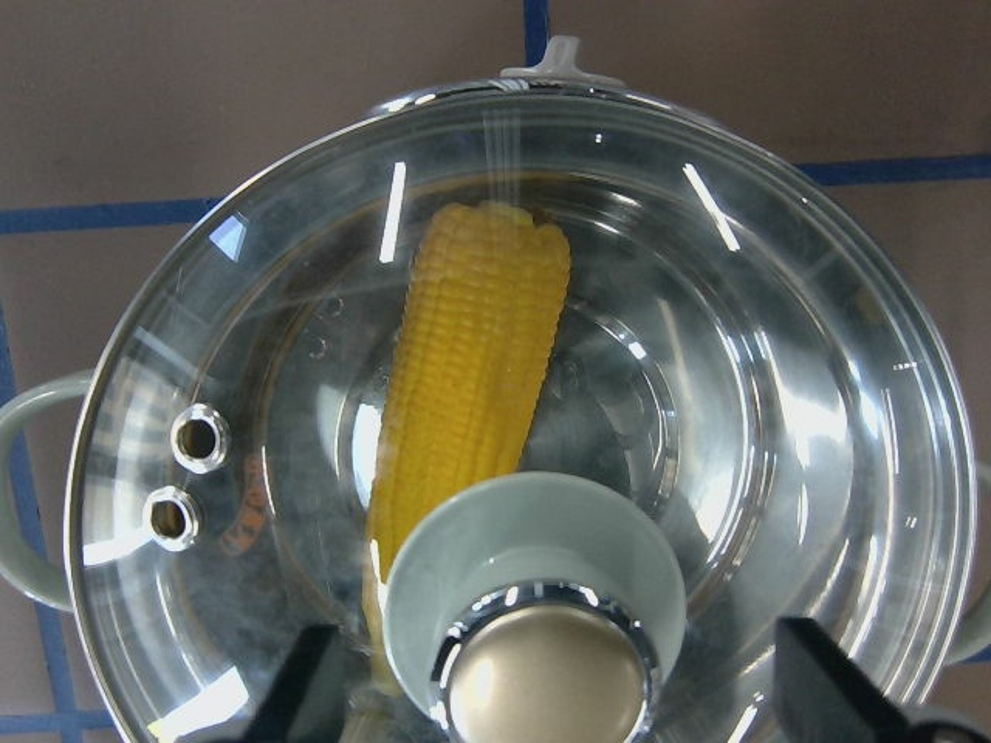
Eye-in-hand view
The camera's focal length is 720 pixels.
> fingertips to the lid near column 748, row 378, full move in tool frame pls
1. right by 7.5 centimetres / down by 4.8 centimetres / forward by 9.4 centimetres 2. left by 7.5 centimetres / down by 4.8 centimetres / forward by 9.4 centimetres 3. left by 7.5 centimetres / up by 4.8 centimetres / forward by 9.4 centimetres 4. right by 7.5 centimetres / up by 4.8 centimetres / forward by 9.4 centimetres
4
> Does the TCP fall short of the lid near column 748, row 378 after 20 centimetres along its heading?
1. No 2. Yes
1
